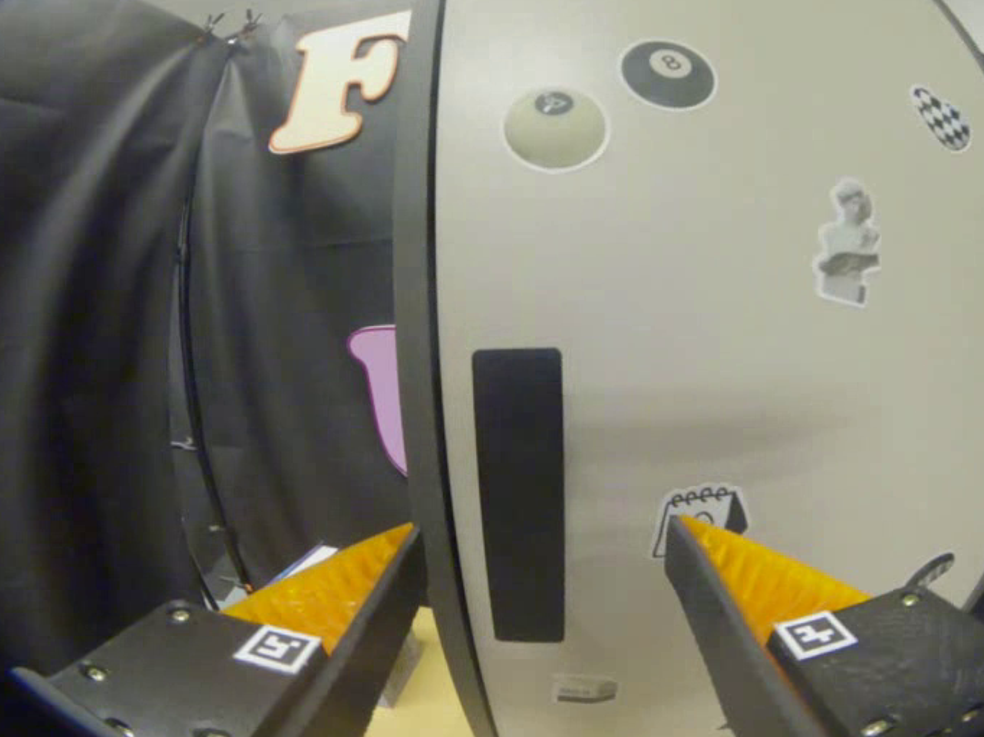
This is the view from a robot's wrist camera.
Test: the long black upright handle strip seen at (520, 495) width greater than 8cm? no
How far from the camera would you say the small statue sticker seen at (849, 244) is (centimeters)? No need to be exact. approx. 18cm
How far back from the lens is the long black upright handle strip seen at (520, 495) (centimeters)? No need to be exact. approx. 19cm
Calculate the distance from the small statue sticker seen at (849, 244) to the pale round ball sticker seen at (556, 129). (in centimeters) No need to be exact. approx. 14cm
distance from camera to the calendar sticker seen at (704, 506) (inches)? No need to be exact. approx. 7in
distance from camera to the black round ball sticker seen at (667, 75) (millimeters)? approx. 174mm
